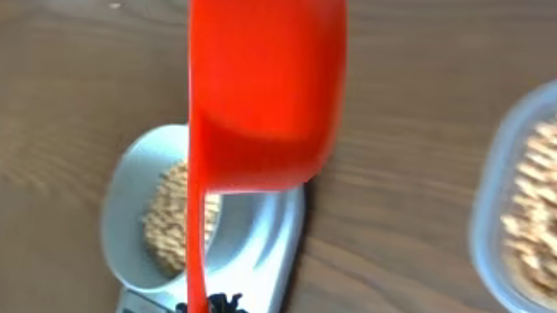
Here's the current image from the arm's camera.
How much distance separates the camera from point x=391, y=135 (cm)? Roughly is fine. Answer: 40 centimeters
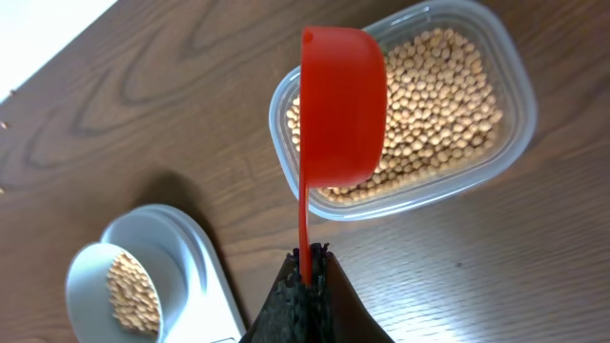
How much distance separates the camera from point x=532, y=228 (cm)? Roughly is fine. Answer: 24 centimeters
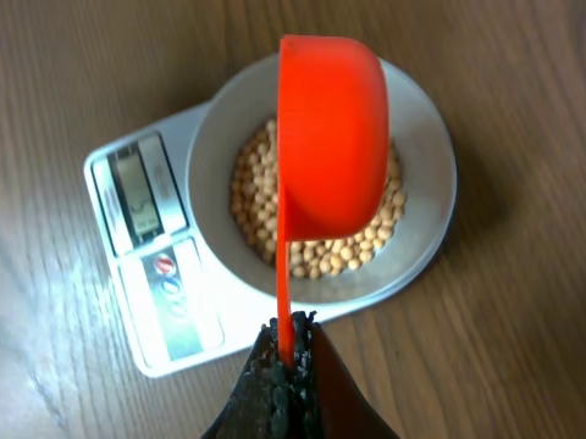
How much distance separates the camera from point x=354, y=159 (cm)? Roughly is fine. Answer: 11 centimeters
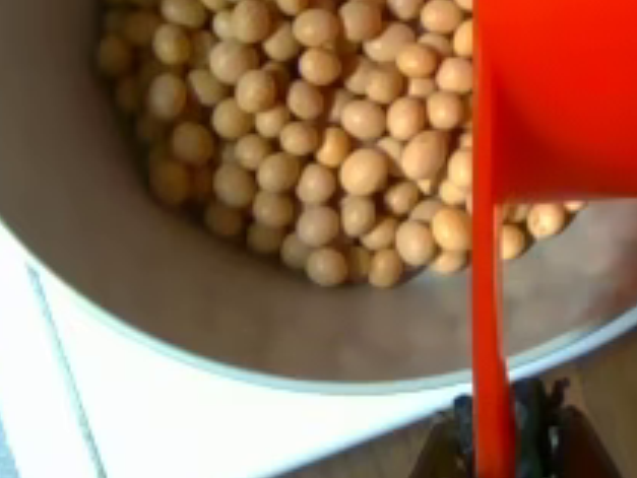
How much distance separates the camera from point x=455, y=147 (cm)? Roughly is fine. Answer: 16 centimeters
